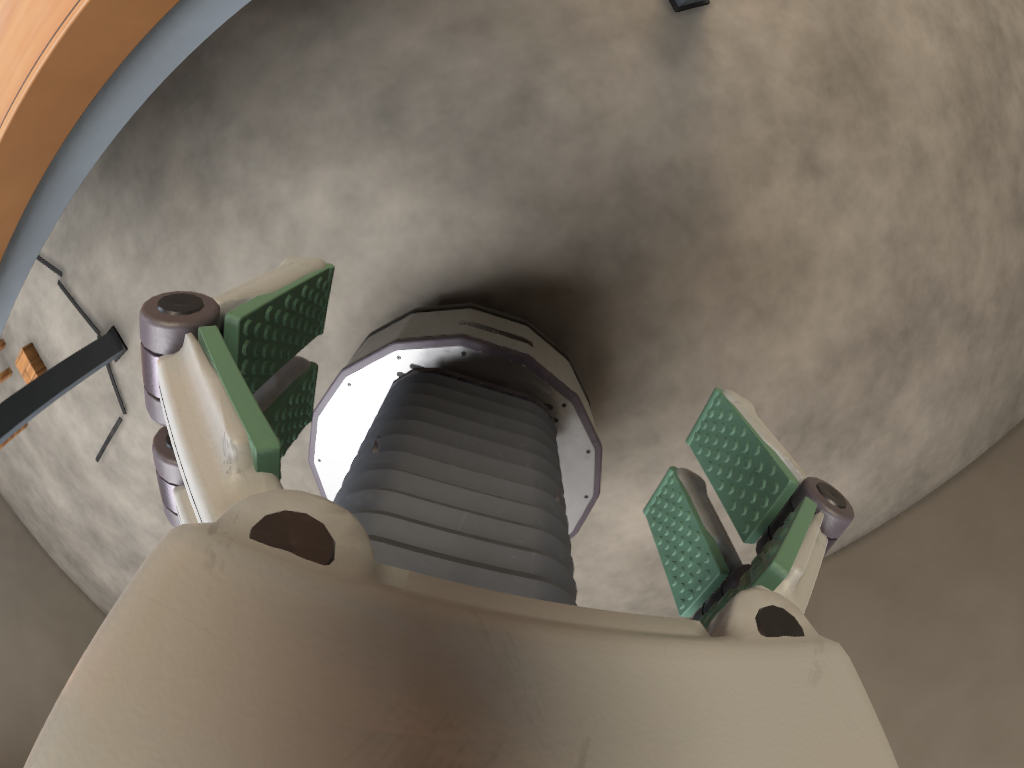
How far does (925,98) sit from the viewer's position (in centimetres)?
66.8

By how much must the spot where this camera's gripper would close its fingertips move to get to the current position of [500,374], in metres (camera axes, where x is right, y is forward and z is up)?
(-0.018, 0.630, 0.022)

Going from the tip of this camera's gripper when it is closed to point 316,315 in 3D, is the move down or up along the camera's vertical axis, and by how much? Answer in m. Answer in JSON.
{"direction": "up", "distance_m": 0.023}

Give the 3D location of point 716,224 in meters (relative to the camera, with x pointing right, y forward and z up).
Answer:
(0.446, 0.879, 0.348)

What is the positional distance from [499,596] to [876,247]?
1.315 meters

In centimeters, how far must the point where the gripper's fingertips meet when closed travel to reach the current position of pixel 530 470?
47.0

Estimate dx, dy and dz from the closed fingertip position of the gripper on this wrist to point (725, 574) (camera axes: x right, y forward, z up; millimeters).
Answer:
(55, -30, -42)

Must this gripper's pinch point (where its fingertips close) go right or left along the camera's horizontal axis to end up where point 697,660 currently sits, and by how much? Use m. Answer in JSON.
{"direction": "right", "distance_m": 0.019}

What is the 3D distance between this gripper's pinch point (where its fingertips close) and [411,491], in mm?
397

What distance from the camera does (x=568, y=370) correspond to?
0.874m

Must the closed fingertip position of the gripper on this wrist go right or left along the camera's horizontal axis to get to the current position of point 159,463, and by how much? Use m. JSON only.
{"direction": "left", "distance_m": 0.070}

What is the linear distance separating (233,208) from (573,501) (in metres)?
0.999

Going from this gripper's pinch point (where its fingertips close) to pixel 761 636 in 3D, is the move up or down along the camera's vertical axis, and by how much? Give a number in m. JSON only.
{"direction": "down", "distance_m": 0.024}

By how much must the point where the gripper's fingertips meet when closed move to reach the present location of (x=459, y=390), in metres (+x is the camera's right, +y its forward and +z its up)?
(-0.084, 0.602, -0.005)

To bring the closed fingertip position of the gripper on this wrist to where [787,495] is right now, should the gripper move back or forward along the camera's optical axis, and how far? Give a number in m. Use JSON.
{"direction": "back", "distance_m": 0.042}

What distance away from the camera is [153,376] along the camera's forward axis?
0.203 feet

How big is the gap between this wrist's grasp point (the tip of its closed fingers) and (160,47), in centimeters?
27.3

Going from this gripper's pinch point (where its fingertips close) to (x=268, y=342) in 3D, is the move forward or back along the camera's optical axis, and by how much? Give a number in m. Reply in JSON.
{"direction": "back", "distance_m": 0.044}

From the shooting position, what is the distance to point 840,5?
600 millimetres

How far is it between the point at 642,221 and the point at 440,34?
0.574 m
